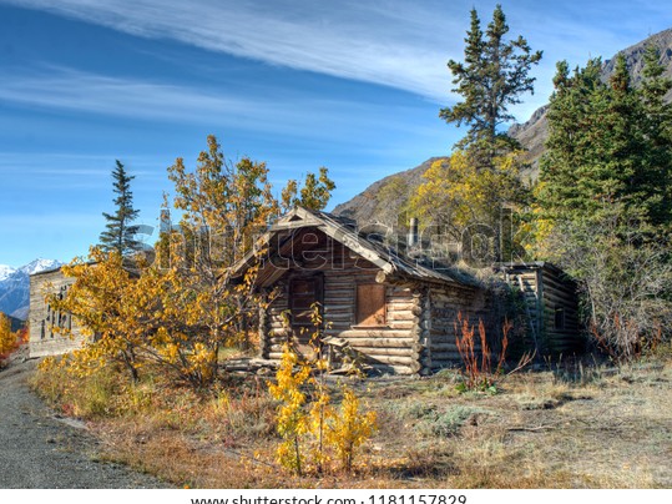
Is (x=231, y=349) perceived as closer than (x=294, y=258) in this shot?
No

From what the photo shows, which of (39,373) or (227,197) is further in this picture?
(227,197)

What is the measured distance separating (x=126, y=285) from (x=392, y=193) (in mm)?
46654

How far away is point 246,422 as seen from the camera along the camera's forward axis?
35.8ft

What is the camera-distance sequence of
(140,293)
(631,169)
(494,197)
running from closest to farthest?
(140,293), (631,169), (494,197)

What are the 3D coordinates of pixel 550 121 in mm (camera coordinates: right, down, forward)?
(11054, -6718, 29077)

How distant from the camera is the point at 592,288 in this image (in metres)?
19.2

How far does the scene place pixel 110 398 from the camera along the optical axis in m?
13.7

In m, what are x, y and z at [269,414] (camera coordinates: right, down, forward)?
(-1.32, 3.24, 11.17)

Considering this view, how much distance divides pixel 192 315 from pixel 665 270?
50.5ft

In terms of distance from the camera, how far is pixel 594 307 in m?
19.0

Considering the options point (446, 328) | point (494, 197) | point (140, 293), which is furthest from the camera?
point (494, 197)

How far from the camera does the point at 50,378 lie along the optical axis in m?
18.0

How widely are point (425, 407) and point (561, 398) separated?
3132 mm

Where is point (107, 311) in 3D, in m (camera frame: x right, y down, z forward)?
(-5.78, 1.50, 14.15)

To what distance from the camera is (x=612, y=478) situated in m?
7.02

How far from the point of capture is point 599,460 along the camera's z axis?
25.7 feet

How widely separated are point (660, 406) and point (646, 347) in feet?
28.9

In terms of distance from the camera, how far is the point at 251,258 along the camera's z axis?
1698cm

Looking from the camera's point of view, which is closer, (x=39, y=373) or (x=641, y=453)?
(x=641, y=453)

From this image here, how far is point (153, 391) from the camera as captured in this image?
1384 centimetres

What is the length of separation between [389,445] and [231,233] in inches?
731

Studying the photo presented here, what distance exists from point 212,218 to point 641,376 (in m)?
12.6
